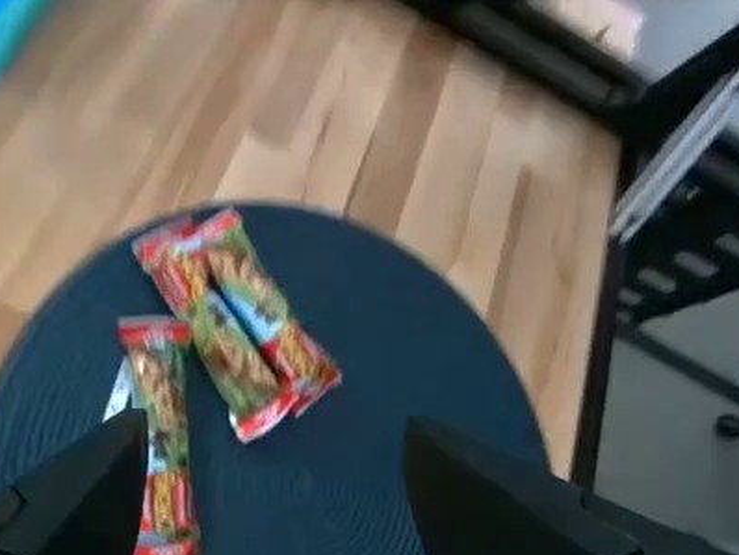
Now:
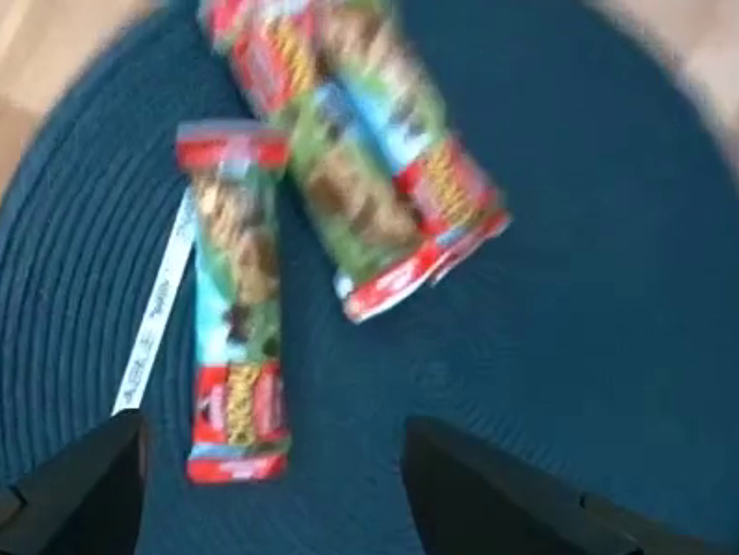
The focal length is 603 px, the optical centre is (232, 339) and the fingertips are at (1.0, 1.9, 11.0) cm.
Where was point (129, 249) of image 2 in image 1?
[85, 398]
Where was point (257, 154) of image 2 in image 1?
[170, 335]
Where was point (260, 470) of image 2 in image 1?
[179, 554]
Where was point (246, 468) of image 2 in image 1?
[169, 552]
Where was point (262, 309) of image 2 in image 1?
[176, 434]
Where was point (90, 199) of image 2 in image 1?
[60, 365]
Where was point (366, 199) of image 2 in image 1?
[243, 362]
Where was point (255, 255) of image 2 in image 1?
[170, 398]
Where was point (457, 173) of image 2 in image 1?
[300, 345]
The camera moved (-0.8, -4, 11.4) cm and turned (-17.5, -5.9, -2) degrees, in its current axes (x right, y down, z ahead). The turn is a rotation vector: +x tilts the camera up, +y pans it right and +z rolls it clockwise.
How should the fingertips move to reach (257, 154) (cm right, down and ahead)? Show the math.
Match in image 1: (170, 335)
Lens distortion: small, but the parallax is too slight for a reliable depth
Depth ≈ 23.1 cm
Right of the camera = (x − centre x) × depth ÷ focal length = (257 − 232) × 23.1 ÷ 603 = 1.0 cm
Down from the camera = (y − centre y) × depth ÷ focal length = (154 − 339) × 23.1 ÷ 603 = -7.1 cm
Offset = (right, down, depth) − fingertips = (1.0, -7.1, 23.1) − (1.0, 1.9, 11.0) = (0.0, -9.0, 12.1) cm
Would the fingertips close on that exact spot? no
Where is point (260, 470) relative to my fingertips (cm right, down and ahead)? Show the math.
Match in image 1: (179, 554)
Lens distortion: small
Corrected for the turn = (179, 554) rotated by (17.5, 5.9, 2) degrees = (239, 360)
Shift in y = 360 − 470 = -110 px
Pixels from centre = 360 − 339 = 21 px
Depth = (focal length × move down − pixels from centre × move ahead) ÷ shift = (603 × (-4) − 21 × 11.4) ÷ (-110) = (-2412 − 239.4) ÷ (-110) = -2651.4 ÷ (-110) = 24.1 cm
Right of the camera = (x − centre x) × depth ÷ focal length = (260 − 232) × 24.1 ÷ 603 = 1.1 cm
Down from the camera = (y − centre y) × depth ÷ focal length = (470 − 339) × 24.1 ÷ 603 = 5.2 cm
Offset = (right, down, depth) − fingertips = (1.1, 5.2, 24.1) − (1.0, 1.9, 11.0) = (0.1, 3.3, 13.1) cm
Would the fingertips close on that exact spot? no
